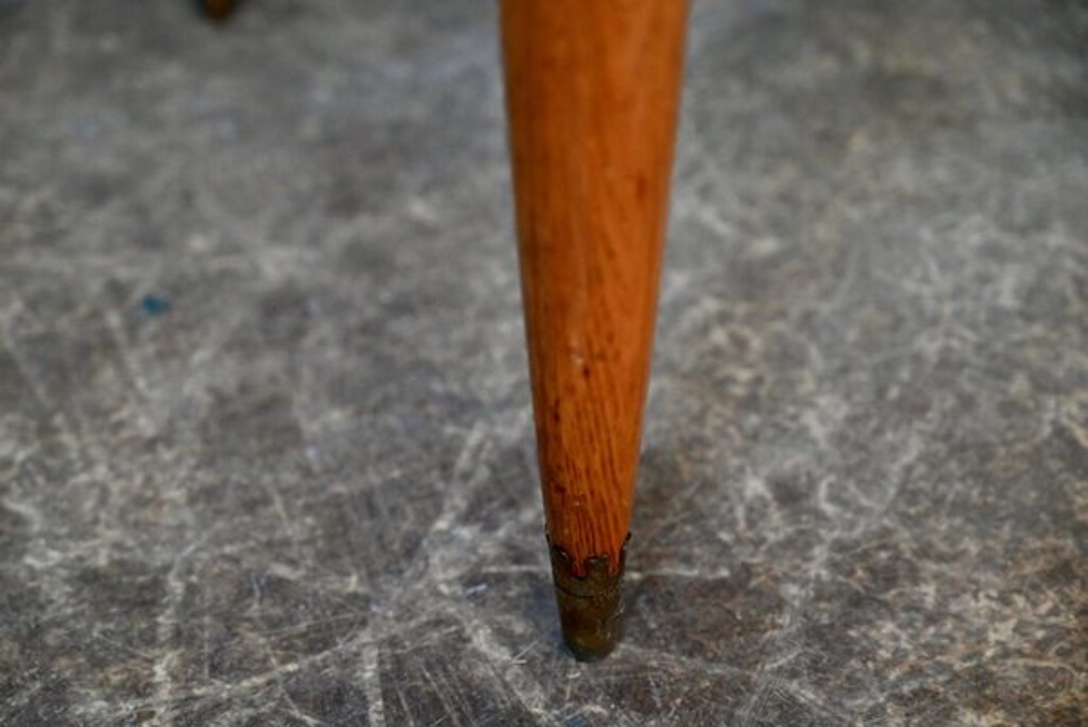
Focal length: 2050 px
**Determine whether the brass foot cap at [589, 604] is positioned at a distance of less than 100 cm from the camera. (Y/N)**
Y

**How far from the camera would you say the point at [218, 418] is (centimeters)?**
Roughly 69.6 cm from the viewpoint.

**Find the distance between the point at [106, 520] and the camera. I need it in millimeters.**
It's about 659 mm away.

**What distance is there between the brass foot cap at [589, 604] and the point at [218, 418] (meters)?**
Looks like 0.172 m.

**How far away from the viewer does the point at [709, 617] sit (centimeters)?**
It's roughly 62.0 cm from the lens.

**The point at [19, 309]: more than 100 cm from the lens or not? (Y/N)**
N

